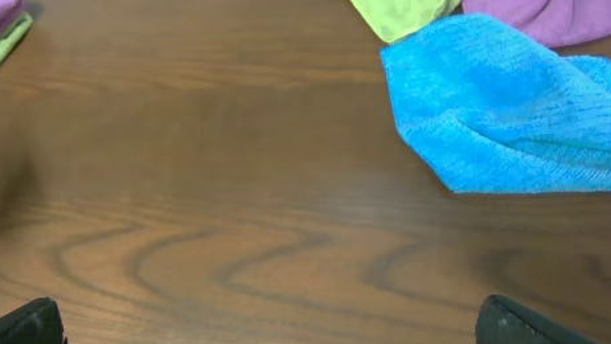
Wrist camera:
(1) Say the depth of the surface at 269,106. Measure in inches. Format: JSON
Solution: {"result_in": 19.1}
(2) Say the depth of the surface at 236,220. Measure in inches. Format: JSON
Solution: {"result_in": 16.7}
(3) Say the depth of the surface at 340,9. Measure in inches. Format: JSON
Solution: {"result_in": 21.2}
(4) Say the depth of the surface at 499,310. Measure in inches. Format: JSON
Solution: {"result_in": 3.6}
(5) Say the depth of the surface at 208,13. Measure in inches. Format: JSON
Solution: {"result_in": 22.5}
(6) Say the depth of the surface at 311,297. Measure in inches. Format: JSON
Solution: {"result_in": 15.0}
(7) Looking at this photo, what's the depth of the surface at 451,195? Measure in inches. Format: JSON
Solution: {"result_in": 16.0}
